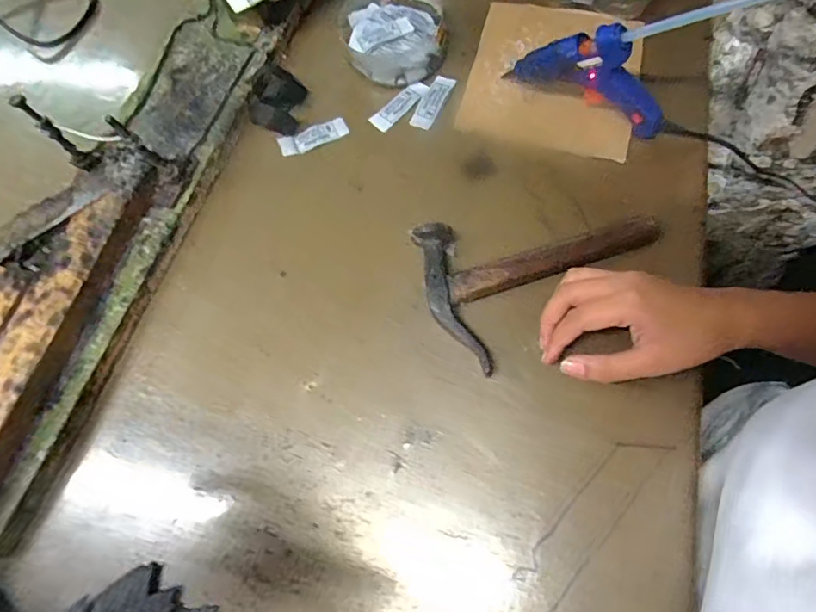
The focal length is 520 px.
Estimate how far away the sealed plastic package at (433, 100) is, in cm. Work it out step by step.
Endpoints: (447, 77), (417, 128)
Actual size ~ 5.5 cm
Size in pixels = sqrt((447 - 417)**2 + (128 - 77)**2) = 59 px
Depth = focal length * actual size / size in pixels = 520 * 5.5 / 59 = 48.5 cm
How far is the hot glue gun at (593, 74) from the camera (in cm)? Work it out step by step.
Endpoints: (517, 60), (664, 127)
Actual size ~ 13.3 cm
Size in pixels = sqrt((664 - 517)**2 + (127 - 60)**2) = 162 px
Depth = focal length * actual size / size in pixels = 520 * 13.3 / 162 = 42.7 cm
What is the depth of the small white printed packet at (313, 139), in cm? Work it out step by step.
Endpoints: (280, 150), (347, 125)
Actual size ~ 6.5 cm
Size in pixels = sqrt((347 - 280)**2 + (150 - 125)**2) = 72 px
Depth = focal length * actual size / size in pixels = 520 * 6.5 / 72 = 46.9 cm
